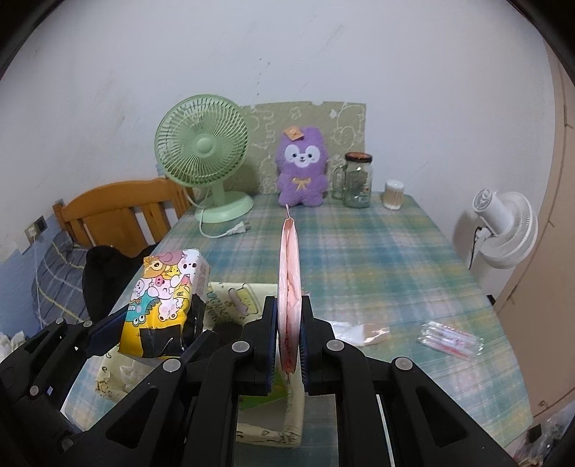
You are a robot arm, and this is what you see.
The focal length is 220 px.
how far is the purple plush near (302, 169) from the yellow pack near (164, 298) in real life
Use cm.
49.5 cm
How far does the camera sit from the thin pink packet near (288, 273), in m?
0.104 m
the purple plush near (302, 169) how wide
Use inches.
5.3 in
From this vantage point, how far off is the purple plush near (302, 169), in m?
0.537 m
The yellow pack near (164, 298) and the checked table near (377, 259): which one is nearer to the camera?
the yellow pack
